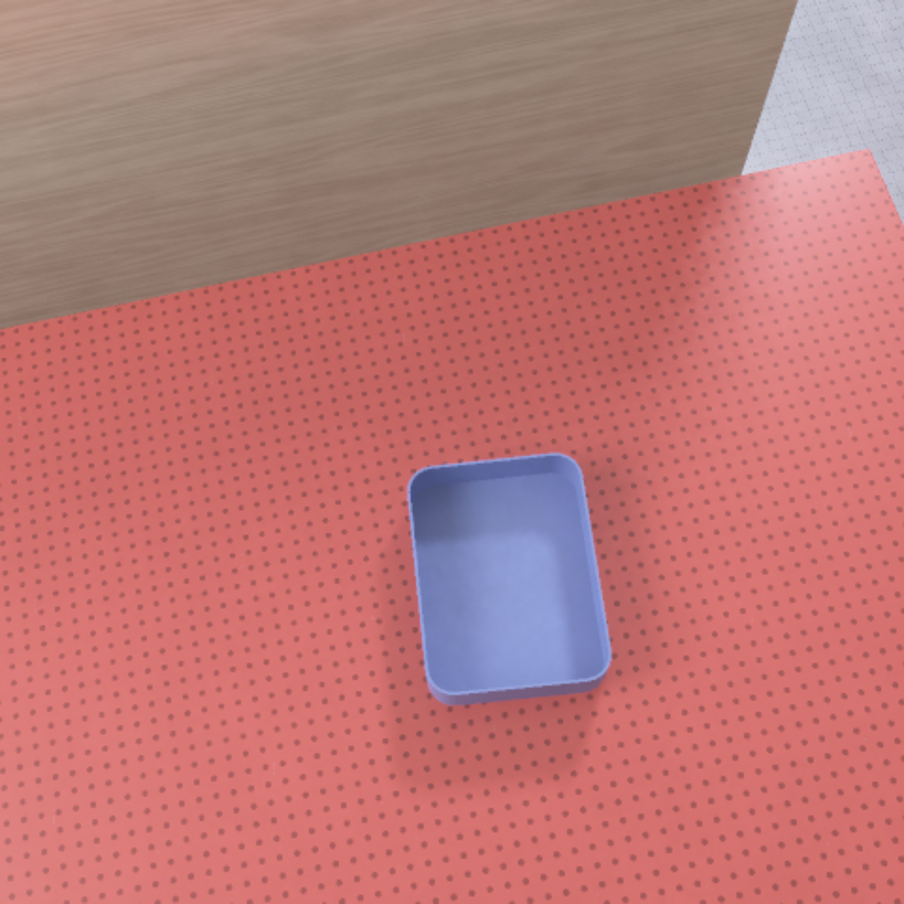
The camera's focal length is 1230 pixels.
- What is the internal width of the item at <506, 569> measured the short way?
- approx. 12.8 cm
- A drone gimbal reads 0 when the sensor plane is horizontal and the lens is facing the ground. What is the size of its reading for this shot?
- approx. 23 deg
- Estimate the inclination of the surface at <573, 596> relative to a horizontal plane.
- approx. 0 deg
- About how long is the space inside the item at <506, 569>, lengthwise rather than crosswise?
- approx. 17.1 cm
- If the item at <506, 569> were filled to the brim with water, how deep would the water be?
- approx. 3.5 cm
